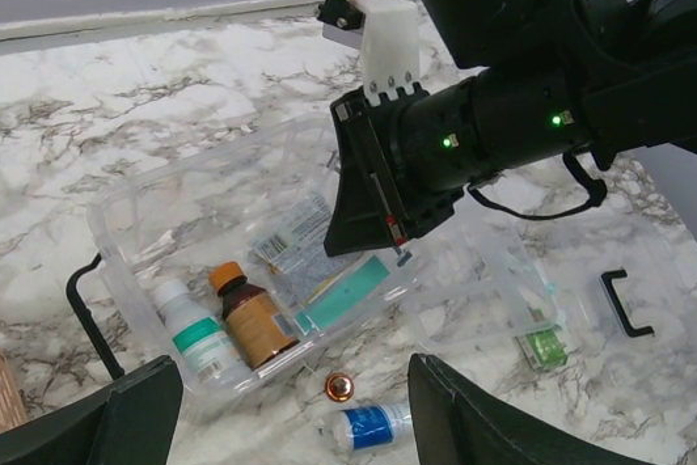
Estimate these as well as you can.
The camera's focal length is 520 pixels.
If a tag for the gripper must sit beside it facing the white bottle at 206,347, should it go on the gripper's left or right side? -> Left.
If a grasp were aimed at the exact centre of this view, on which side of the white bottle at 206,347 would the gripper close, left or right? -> Right.
